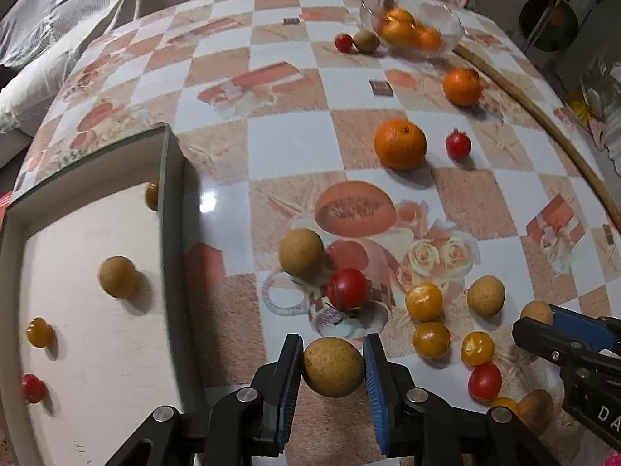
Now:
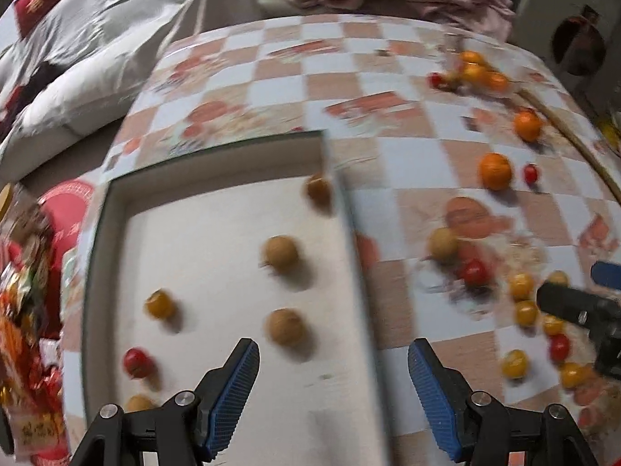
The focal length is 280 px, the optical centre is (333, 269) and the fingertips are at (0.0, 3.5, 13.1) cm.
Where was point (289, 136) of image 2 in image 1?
[136, 138]
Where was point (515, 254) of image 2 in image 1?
[422, 255]
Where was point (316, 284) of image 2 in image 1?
[153, 309]
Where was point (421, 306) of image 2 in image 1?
[271, 334]
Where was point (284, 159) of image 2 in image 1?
[133, 165]
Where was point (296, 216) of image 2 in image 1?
[138, 230]
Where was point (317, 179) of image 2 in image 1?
[153, 185]
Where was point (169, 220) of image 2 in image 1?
[50, 243]
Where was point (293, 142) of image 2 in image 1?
[140, 144]
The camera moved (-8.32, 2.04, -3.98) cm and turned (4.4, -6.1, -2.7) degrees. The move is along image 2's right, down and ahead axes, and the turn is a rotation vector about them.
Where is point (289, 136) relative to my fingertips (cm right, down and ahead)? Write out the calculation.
In image 1: (136, 138)
Lens distortion: too large to triangulate
Estimated depth ≈ 20.4 cm
Right of the camera ≈ -3.5 cm
Down from the camera ≈ -10.6 cm
From the fingertips = (right, down, depth) - fingertips = (-3.5, -10.6, 20.4) - (0.0, 3.5, 13.1) = (-3.5, -14.1, 7.3) cm
Is that point where the fingertips would close? no
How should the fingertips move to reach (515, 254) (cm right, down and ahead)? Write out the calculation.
In image 1: (422, 255)
Lens distortion: too large to triangulate
Estimated depth ≈ 20.7 cm
Right of the camera ≈ 15.9 cm
Down from the camera ≈ -1.3 cm
From the fingertips = (right, down, depth) - fingertips = (15.9, -1.3, 20.7) - (0.0, 3.5, 13.1) = (15.9, -4.8, 7.6) cm
Is that point where the fingertips would close? no
